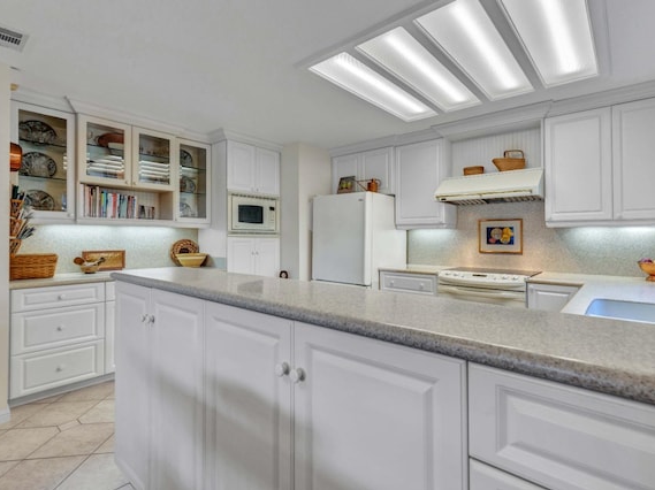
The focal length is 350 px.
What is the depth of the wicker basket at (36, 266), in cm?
284.0
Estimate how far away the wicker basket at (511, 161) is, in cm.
337.5
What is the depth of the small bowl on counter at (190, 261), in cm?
390.3
